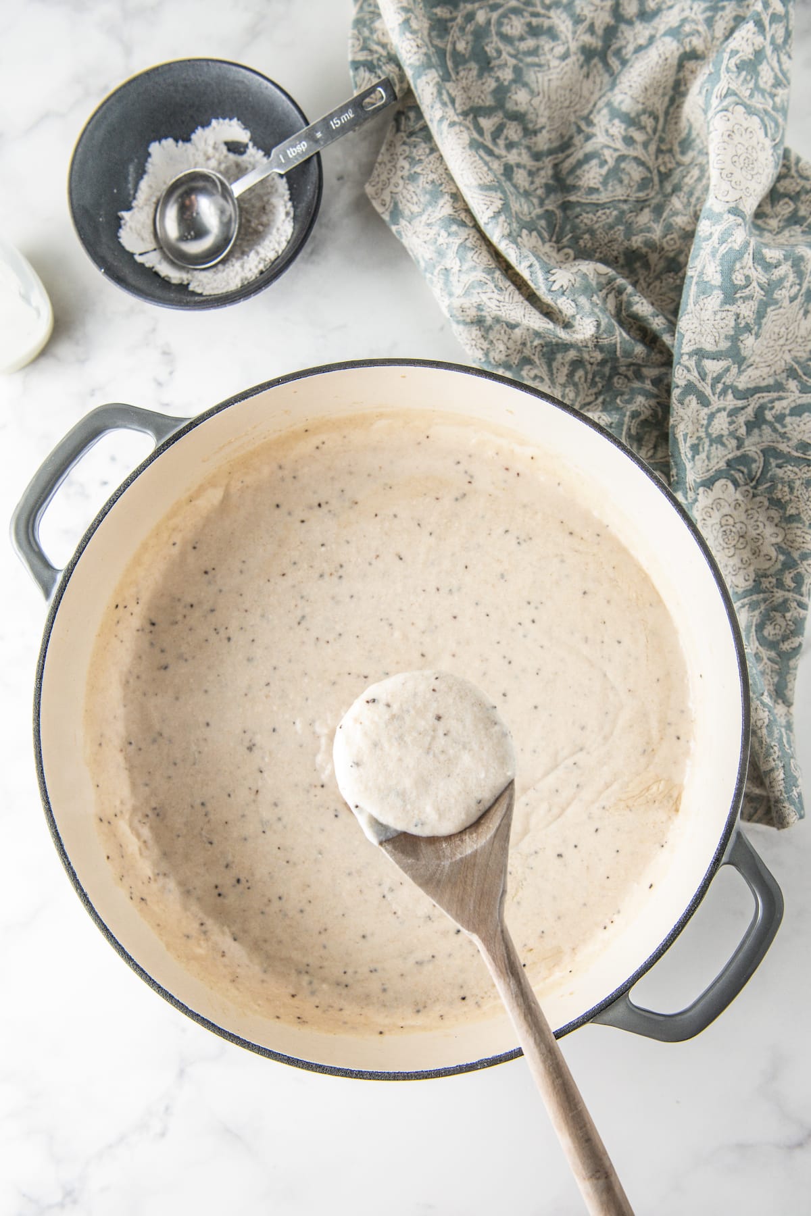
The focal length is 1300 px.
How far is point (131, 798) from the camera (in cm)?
59.5
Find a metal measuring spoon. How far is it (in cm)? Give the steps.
Pixel: (215, 200)
Endpoints: (159, 243), (390, 83)
Apparent size = sqrt((390 - 159)^2 + (243 - 83)^2) = 281 px
Real size: about 12.5 cm
Distance from the camera = focal length * real size / apparent size = 1300 * 12.5 / 281 = 57.8 cm
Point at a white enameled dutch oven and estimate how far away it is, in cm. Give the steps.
Pixel: (626, 518)
Endpoints: (36, 482), (778, 919)
Apparent size = sqrt((778 - 36)^2 + (919 - 482)^2) = 861 px
Real size: about 38.0 cm
Distance from the camera = focal length * real size / apparent size = 1300 * 38.0 / 861 = 57.4 cm
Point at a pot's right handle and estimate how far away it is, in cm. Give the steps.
Pixel: (726, 974)
Endpoints: (653, 1037), (774, 881)
Apparent size = sqrt((774 - 653)^2 + (1037 - 881)^2) = 197 px
Real size: about 8.1 cm
Distance from the camera = focal length * real size / apparent size = 1300 * 8.1 / 197 = 53.5 cm
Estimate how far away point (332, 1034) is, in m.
0.584
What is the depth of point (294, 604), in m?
0.593
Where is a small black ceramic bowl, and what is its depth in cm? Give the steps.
Pixel: (178, 121)
Endpoints: (83, 242), (275, 84)
Apparent size = sqrt((275 - 83)^2 + (242 - 84)^2) = 249 px
Real size: about 11.1 cm
Distance from the camera = focal length * real size / apparent size = 1300 * 11.1 / 249 = 58.0 cm
